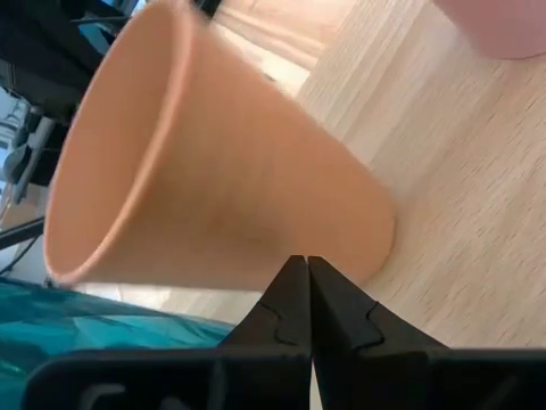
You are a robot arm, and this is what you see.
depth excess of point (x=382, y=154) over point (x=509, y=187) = 1.9 inches
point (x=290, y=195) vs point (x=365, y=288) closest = point (x=290, y=195)
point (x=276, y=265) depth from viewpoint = 4.7 inches
